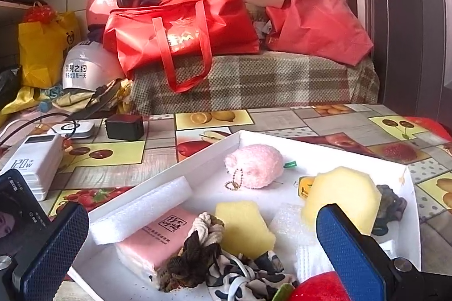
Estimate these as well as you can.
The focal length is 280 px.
If both were identical tools, which would look larger to this wrist camera, the pink pompom at (255, 165) or the patterned scrunchie at (246, 286)? Answer: the patterned scrunchie
First claim: the black charger at (126, 126) is closer to the camera than the patterned scrunchie at (246, 286). Second claim: the patterned scrunchie at (246, 286) is closer to the camera than the black charger at (126, 126). Which should be rejected, the second claim or the first claim? Answer: the first claim
A tight bounding box around the black charger at (126, 126) must grow to also include the pink pompom at (255, 165). Which side edge has to be pushed outward, the right or left one? Answer: right
Which way should I push the white power bank at (32, 165) to get it closer to the pink tissue pack at (157, 237): left or right, from the camera's view? Answer: right
If the patterned scrunchie at (246, 286) were nudged slightly to the left in the image, would the gap between it and the white power bank at (32, 165) in the photo shrink? Answer: yes
Suppose the gripper picks items starting from the bottom of the frame and working up. Which of the patterned scrunchie at (246, 286) or the white foam strip at (143, 210) does it pick first? Answer: the patterned scrunchie
